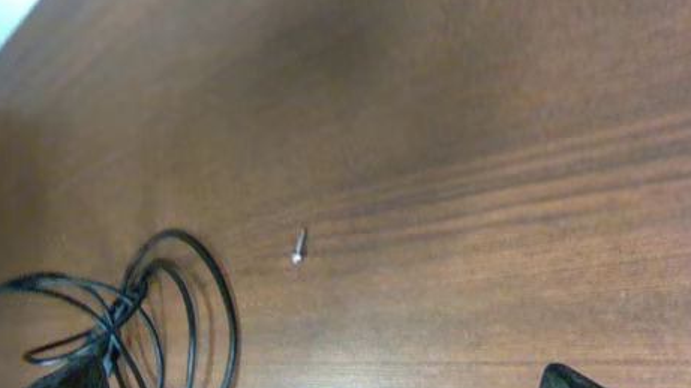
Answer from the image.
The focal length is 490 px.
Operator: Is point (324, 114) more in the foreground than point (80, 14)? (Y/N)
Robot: Y
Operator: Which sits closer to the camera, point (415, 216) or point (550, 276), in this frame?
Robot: Of point (415, 216) and point (550, 276), the camera is closer to point (550, 276).
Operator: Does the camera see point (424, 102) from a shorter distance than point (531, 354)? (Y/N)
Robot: N
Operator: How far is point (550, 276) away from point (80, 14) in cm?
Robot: The 3D distance between point (550, 276) and point (80, 14) comes to 58.3 centimeters.
